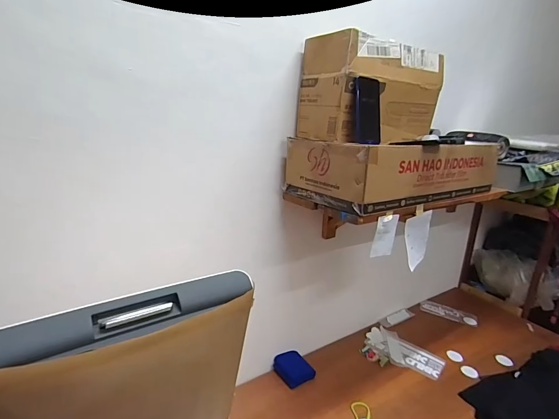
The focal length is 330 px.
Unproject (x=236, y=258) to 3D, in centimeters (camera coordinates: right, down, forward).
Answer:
(-13.2, 14.9, 100.1)

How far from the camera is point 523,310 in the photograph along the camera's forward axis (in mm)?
1561

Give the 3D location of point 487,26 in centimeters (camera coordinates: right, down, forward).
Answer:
(80.0, -70.5, 126.9)

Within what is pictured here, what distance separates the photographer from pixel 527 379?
109.4 cm

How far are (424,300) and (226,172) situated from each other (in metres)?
1.215

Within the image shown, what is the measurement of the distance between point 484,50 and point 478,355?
123.0 cm

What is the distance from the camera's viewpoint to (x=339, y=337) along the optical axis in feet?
4.248

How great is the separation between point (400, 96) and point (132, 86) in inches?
25.72

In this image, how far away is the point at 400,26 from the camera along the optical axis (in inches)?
58.47

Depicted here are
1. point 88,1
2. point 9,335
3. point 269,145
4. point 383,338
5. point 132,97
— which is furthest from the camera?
point 383,338

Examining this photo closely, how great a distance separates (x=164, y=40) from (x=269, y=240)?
60.4 cm

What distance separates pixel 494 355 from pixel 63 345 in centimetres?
148.1

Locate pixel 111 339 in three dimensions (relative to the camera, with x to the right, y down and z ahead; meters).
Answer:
(-0.255, 0.198, 0.502)

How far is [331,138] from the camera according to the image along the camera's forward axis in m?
0.805

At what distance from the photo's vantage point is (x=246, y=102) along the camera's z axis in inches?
33.10

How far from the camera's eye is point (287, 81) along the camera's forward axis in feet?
2.903

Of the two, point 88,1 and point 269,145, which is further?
point 269,145

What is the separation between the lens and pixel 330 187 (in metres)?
0.794

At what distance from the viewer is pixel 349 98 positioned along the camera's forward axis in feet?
2.534

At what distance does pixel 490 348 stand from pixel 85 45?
1.662m

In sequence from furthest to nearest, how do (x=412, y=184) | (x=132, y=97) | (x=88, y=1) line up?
(x=412, y=184) > (x=132, y=97) > (x=88, y=1)

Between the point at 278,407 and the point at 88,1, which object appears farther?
the point at 278,407

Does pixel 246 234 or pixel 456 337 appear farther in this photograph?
pixel 456 337
